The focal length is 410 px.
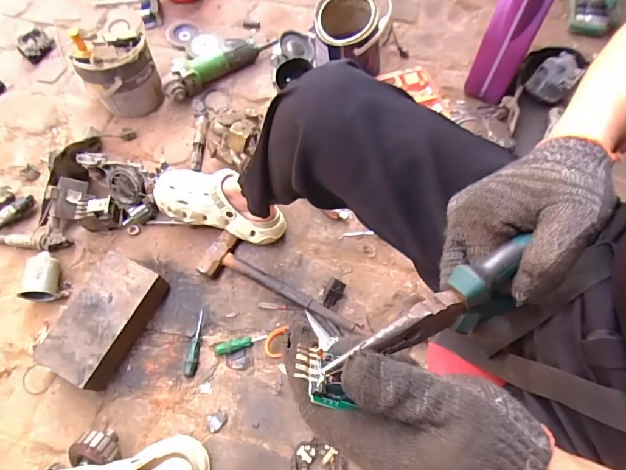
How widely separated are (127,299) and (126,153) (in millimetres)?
359

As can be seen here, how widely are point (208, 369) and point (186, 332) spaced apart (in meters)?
0.079

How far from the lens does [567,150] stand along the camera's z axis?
0.261 meters

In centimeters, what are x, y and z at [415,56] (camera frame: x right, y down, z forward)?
(26.0, -44.9, 104.7)

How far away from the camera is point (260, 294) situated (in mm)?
799

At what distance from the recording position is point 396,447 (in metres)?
0.193

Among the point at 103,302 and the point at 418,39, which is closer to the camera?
the point at 103,302

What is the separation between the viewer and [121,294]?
2.436ft

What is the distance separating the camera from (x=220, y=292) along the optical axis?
0.802 meters

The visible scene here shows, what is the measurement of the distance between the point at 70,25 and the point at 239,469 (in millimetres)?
1129

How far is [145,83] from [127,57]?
6.6 cm

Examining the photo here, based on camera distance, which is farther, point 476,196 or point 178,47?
point 178,47

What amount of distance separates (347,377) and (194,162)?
0.807 m

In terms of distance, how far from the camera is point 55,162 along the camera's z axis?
2.678 feet

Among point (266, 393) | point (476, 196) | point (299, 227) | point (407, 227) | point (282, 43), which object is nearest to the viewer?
point (476, 196)

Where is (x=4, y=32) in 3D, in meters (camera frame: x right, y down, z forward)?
(-0.790, -0.518, 1.060)

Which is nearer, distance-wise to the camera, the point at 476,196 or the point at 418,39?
the point at 476,196

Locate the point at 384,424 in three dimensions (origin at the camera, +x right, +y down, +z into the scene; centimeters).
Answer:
(3.4, 9.0, 19.8)

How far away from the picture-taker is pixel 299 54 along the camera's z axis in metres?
0.978

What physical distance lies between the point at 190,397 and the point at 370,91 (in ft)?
1.963

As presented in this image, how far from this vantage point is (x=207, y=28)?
3.488ft

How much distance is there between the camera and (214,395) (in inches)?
28.60

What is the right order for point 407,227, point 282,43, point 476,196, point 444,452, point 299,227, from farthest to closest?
1. point 282,43
2. point 299,227
3. point 407,227
4. point 476,196
5. point 444,452
